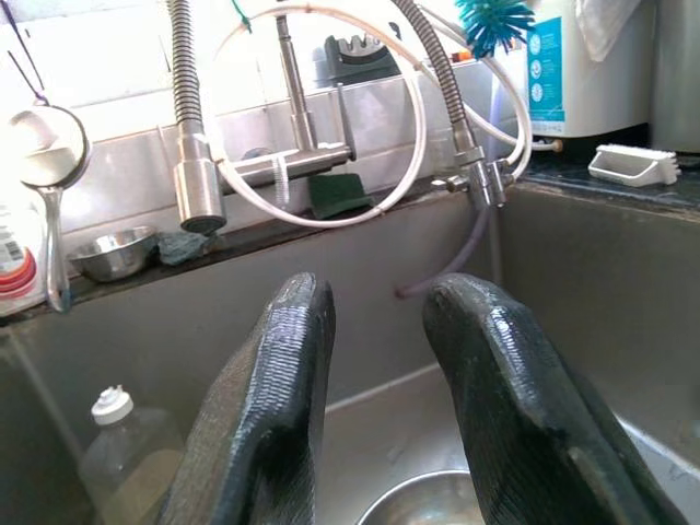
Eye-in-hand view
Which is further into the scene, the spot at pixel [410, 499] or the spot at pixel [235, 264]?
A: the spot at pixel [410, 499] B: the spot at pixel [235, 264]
B: the spot at pixel [235, 264]
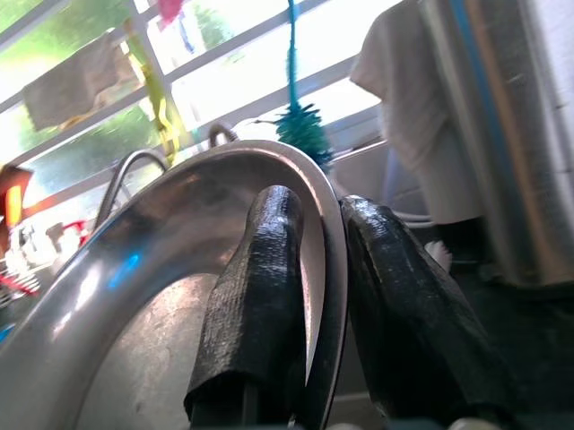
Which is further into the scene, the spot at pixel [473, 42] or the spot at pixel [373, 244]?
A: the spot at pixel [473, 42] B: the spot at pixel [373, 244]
A: the spot at pixel [473, 42]
